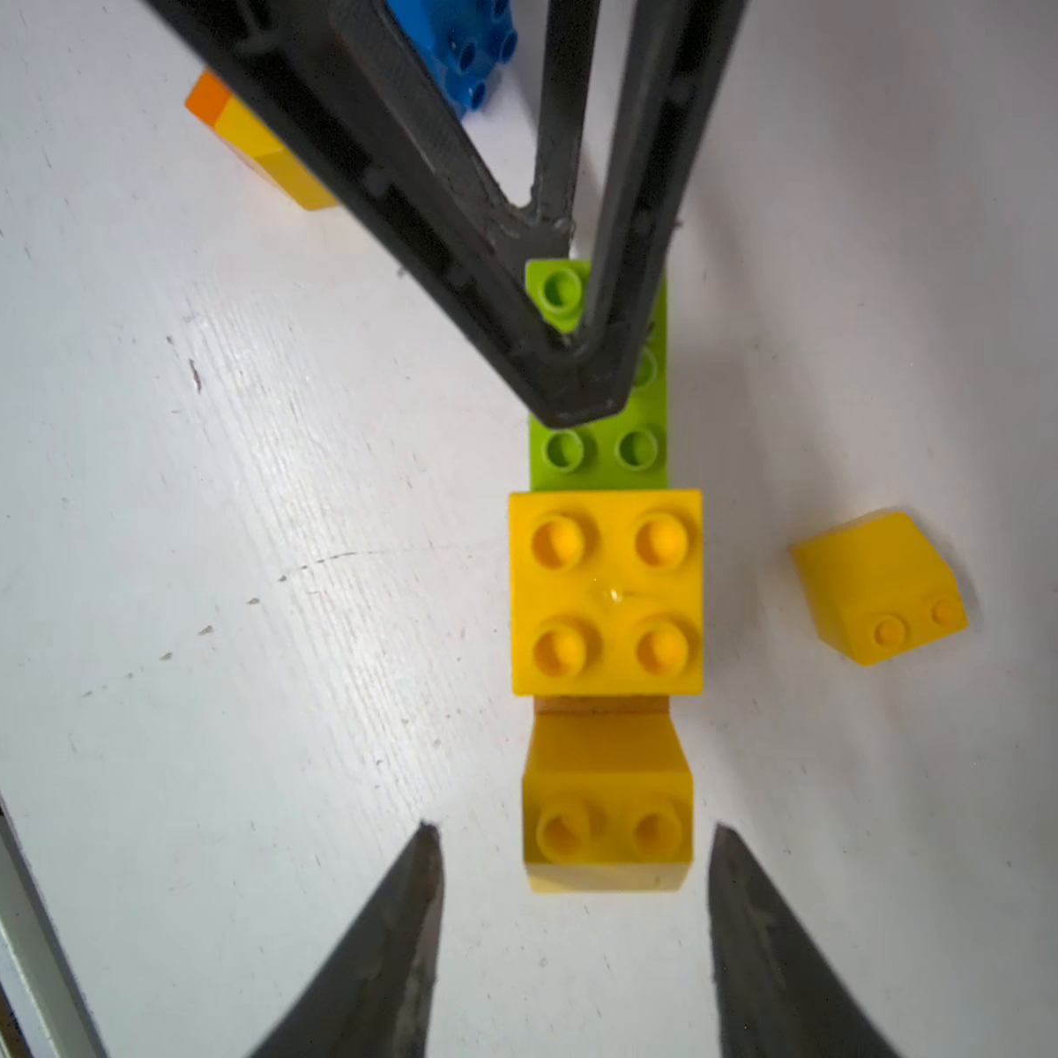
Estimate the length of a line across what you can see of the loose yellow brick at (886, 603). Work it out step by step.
Real size ≈ 4.0 cm
Edges: (855, 520), (905, 652)
Size in pixels = √((905 - 855)² + (652 - 520)²) = 141 px
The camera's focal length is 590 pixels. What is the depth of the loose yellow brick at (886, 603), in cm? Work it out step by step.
Distance from the camera = focal length × real size / size in pixels = 590 × 4.0 / 141 = 16.7 cm
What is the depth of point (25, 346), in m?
0.193
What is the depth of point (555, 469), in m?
0.112
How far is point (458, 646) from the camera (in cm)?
19.6
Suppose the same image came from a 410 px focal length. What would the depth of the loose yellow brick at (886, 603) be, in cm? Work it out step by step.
Distance from the camera = focal length × real size / size in pixels = 410 × 4.0 / 141 = 11.6 cm
